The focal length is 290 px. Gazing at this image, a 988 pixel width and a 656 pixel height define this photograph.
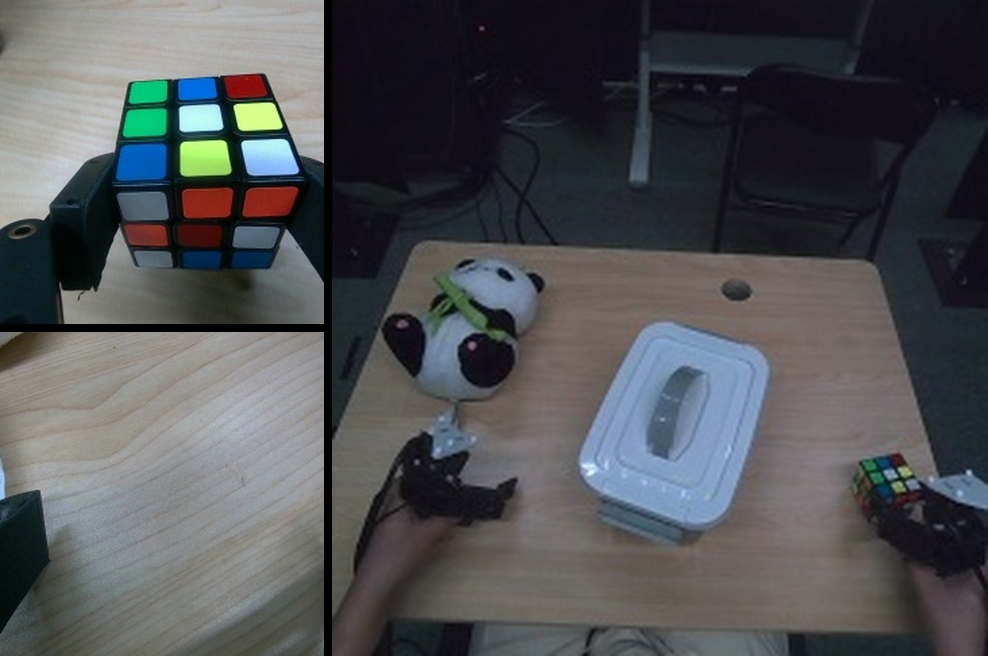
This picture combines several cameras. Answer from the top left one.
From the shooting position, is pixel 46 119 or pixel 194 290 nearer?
pixel 194 290

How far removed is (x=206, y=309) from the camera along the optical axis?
0.12 meters

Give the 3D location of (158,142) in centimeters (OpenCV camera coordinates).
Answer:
(-0.1, -0.6, 8.9)

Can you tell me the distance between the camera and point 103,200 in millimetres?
79

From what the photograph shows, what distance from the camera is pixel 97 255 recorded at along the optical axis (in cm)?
7.6

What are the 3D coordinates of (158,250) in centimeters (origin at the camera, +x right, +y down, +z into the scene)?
(-0.1, 3.0, 9.8)

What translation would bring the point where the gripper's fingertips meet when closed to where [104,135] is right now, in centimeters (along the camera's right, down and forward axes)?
(-4.8, -2.3, 6.9)

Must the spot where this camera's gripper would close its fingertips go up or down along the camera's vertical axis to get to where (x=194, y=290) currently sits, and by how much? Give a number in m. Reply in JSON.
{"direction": "down", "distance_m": 0.050}

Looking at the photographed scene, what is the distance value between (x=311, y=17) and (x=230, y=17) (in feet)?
0.21

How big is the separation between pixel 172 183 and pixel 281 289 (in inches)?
3.26

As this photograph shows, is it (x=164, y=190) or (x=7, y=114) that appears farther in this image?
(x=7, y=114)

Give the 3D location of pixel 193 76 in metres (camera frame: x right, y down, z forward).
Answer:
(0.022, -0.060, 0.205)

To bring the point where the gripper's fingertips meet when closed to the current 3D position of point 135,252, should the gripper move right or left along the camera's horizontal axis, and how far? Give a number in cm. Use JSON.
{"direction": "left", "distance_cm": 2.2}

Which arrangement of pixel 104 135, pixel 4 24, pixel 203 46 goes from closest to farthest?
pixel 104 135 < pixel 203 46 < pixel 4 24

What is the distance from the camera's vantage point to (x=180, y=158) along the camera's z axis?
8.4 centimetres

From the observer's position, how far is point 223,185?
0.08 metres

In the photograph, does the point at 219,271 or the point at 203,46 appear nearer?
the point at 219,271

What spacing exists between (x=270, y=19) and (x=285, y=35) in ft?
0.08

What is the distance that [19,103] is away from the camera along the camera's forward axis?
8.02 inches

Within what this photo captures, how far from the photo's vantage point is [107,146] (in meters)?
0.18

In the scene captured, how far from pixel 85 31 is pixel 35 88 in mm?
72

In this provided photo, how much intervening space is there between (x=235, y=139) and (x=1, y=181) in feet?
0.46

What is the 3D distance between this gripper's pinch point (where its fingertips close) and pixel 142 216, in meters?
0.03

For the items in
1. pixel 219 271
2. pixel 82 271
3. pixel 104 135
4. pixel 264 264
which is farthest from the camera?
pixel 104 135

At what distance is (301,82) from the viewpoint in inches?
7.57

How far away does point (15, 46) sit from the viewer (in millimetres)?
242
